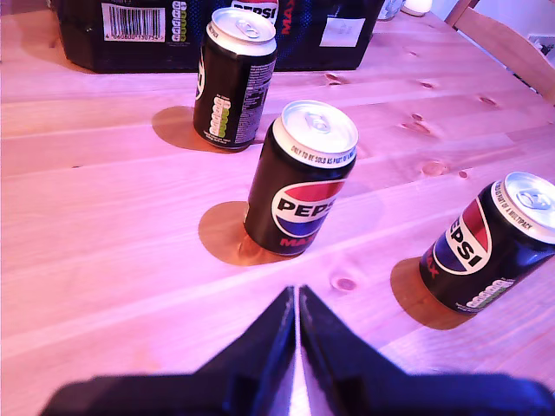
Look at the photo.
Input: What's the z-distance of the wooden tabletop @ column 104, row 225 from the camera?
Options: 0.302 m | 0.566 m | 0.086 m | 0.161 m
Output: 0.302 m
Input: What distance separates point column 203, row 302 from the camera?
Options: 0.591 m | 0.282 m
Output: 0.282 m
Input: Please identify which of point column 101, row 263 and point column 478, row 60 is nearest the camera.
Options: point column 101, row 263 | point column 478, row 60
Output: point column 101, row 263
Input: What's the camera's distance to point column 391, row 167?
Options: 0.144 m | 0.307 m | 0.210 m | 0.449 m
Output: 0.449 m
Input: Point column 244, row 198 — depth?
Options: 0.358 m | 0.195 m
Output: 0.358 m
